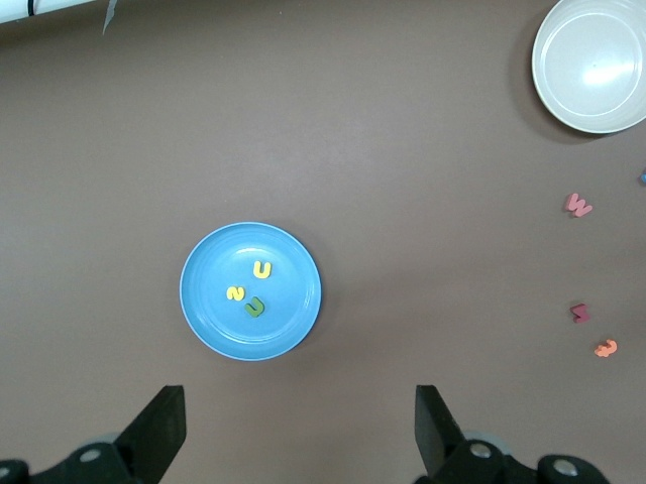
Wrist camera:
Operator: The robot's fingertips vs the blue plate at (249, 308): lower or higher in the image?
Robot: The robot's fingertips are lower in the image.
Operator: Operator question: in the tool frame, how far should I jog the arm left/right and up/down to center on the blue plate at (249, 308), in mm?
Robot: Shift 100 millimetres to the left and 61 millimetres down.
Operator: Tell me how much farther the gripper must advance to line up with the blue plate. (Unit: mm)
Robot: About 392 millimetres along the axis.
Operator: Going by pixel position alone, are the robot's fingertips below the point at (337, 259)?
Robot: Yes.
